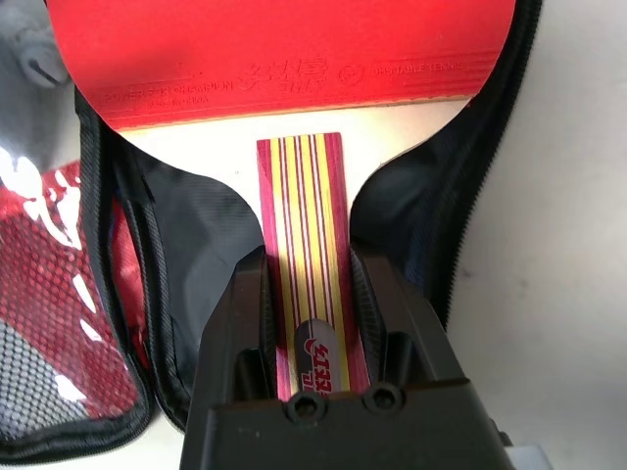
Depth difference? pixel 304,238 vs. pixel 223,369.
Answer:
approx. 0.043 m
What depth does the camera see pixel 16,197 at?
Answer:
approx. 0.159 m
Give the 3D distance separating pixel 275,225 and pixel 304,238.
Answer:
approx. 0.010 m
From this vantage point, how far off is pixel 487,134?
Answer:
approx. 0.135 m
farther from camera: pixel 275,225 than pixel 216,284?
Answer:
no
